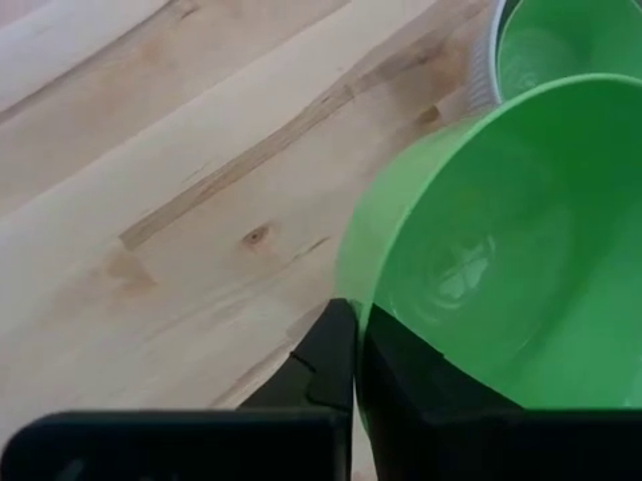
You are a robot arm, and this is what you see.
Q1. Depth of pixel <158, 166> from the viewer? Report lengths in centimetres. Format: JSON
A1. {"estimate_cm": 26.3}

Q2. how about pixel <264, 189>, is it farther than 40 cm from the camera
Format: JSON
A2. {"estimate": false}

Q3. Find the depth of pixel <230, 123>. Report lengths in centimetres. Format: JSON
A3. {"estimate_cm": 27.3}

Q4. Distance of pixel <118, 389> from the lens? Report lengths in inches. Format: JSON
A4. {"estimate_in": 10.2}

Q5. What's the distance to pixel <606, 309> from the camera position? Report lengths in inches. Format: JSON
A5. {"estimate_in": 6.3}

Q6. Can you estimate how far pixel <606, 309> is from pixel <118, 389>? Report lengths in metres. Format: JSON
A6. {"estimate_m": 0.258}

